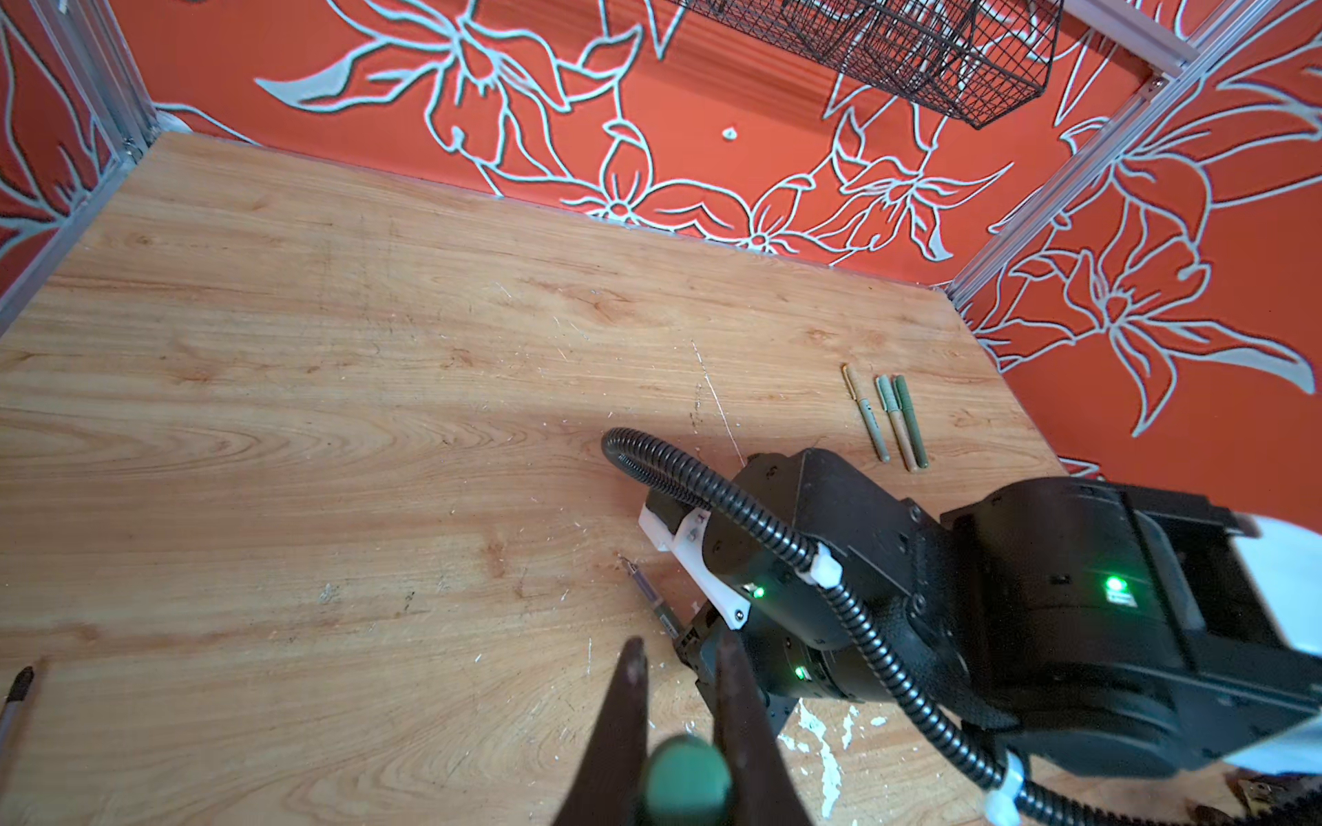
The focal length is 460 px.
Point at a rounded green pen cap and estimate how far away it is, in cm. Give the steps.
Position in the image: (686, 776)
Opposite edges: (642, 779), (732, 779)
Size in pixels = 732 - 642 = 90 px
Actual size: about 1.2 cm
Depth = focal length * actual size / size in pixels = 460 * 1.2 / 90 = 6.1 cm
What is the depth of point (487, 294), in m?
0.48
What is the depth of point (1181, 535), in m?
0.16
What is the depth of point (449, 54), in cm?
48.0
